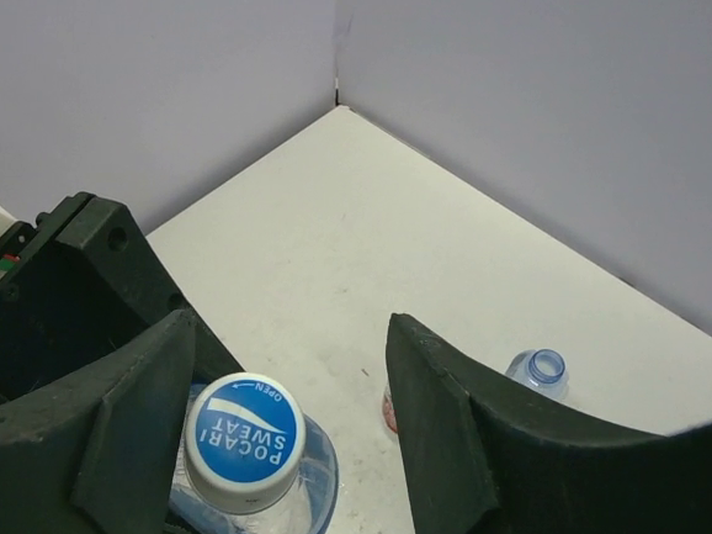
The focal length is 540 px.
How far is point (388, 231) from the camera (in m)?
0.815
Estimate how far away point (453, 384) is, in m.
0.089
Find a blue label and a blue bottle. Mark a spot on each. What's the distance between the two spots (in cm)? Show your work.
Blue label: pixel (246, 418), depth ≈ 13.1 cm
Blue bottle: pixel (258, 470), depth ≈ 12.5 cm
Difference in the image plane ≈ 1.1 cm
Depth difference = 13.1 − 12.5 = 0.6 cm
Total distance = √(difference in the image plane² + depth difference²) = √(1.1² + 0.6²) = 1.3 cm
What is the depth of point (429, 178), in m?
0.874
